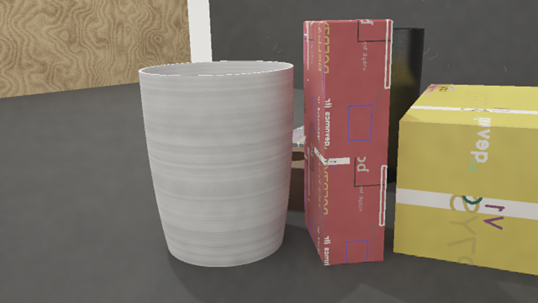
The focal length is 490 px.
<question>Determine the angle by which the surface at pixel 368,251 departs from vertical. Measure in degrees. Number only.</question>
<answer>0</answer>
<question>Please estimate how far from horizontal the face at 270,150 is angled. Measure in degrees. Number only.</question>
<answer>88</answer>
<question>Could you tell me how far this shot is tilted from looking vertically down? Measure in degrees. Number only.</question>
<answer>75</answer>
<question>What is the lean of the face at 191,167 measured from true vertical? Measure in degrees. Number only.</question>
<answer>3</answer>
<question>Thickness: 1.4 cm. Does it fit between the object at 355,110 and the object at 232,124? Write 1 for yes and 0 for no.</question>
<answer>0</answer>
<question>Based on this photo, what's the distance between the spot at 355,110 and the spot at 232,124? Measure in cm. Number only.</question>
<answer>6.0</answer>
